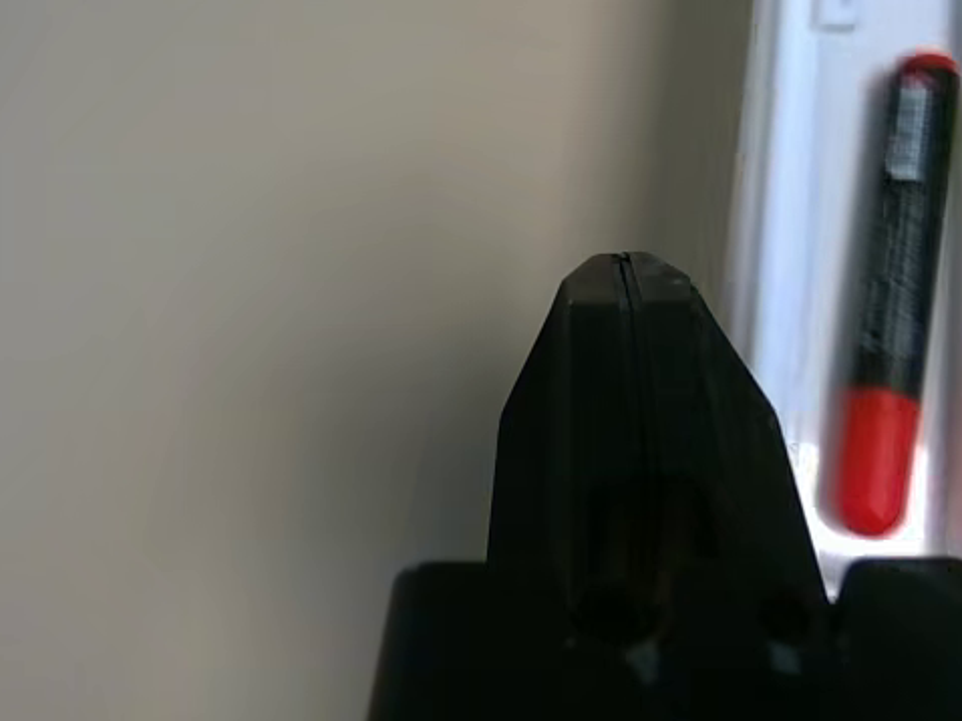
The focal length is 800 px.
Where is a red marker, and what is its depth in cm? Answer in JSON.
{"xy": [886, 385], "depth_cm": 18.4}
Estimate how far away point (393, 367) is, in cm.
20.4
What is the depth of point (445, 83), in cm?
22.9
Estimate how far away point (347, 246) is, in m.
0.215
